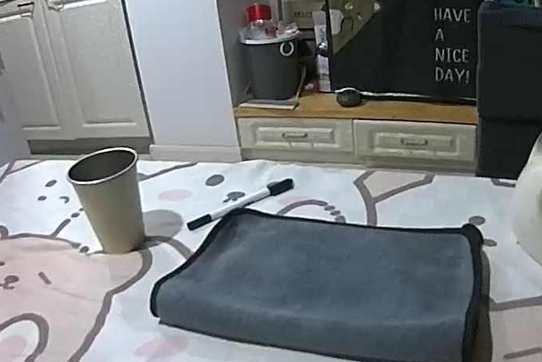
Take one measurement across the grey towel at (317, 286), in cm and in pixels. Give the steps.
Actual size: about 29.9 cm
Opposite edges: (165, 276), (478, 298)
Size in the image = sqrt((478 - 165)^2 + (298 - 276)^2) = 314 px
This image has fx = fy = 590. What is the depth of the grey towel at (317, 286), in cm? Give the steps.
Distance = focal length * actual size / size in the image = 590 * 29.9 / 314 = 56.2 cm
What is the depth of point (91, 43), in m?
2.42
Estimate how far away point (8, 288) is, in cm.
62.7
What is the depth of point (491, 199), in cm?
67.9
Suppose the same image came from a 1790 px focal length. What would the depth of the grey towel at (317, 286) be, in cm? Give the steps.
Distance = focal length * actual size / size in the image = 1790 * 29.9 / 314 = 170.4 cm
